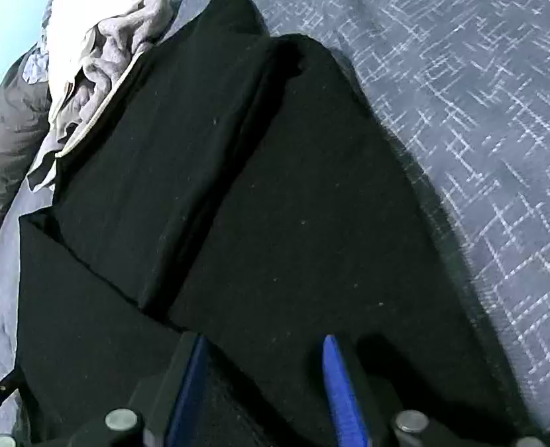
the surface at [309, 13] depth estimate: 25cm
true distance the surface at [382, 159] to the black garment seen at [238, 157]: 9cm
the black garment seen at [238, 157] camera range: 22cm
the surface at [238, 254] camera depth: 20cm
